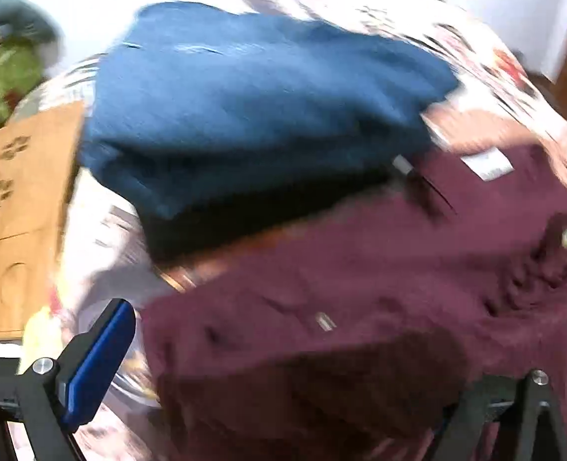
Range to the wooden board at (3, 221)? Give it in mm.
Maybe 335 millimeters.
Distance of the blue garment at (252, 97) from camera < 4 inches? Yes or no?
No.
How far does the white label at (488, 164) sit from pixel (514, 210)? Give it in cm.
~9.9 centimeters
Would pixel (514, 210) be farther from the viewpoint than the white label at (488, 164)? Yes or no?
No.
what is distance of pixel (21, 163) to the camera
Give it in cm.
Maybe 40.5 centimeters.
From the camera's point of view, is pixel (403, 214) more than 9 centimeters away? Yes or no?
Yes.
